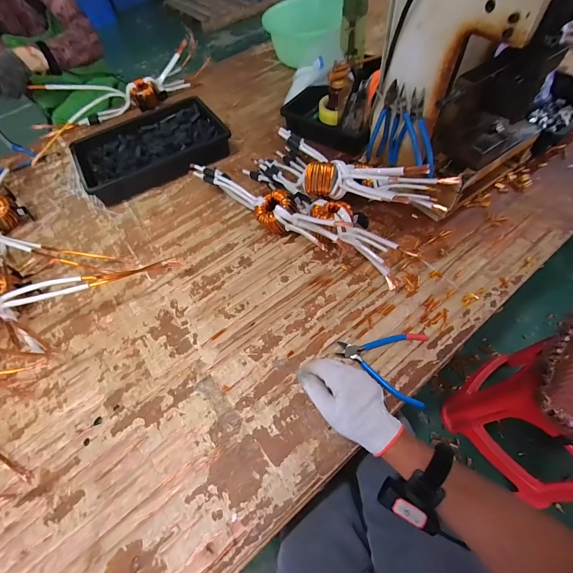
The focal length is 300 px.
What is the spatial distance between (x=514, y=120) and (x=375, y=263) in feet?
1.09

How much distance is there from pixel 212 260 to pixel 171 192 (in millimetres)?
268

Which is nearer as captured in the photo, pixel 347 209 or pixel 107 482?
pixel 107 482

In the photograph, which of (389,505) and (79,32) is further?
(79,32)

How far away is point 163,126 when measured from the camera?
0.87m

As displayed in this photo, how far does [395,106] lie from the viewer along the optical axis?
0.58m

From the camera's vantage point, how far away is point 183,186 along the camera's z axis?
2.519 feet

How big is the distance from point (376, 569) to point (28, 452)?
0.55 meters

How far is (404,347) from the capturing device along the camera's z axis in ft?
1.60

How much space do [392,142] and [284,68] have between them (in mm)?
663

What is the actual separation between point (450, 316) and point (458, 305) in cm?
3.0

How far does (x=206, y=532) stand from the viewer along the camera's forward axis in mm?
378

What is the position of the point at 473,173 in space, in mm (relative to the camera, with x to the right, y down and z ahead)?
(364, -219, 577)

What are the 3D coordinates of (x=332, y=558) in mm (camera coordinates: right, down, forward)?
(65, 387, 413)

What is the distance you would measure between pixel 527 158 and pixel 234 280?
0.74 metres

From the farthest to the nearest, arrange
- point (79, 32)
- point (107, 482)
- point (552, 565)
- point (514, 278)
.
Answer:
point (79, 32) → point (514, 278) → point (107, 482) → point (552, 565)

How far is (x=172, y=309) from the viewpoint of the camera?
1.864 ft

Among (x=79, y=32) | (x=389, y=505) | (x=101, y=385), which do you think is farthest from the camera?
(x=79, y=32)

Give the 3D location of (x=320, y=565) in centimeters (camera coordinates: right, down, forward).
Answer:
(4.7, 38.5, 40.1)

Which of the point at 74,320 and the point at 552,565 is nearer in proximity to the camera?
the point at 552,565

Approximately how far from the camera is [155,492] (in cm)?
41.1

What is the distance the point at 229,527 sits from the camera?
0.38 meters

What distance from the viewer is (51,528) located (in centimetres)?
39.7
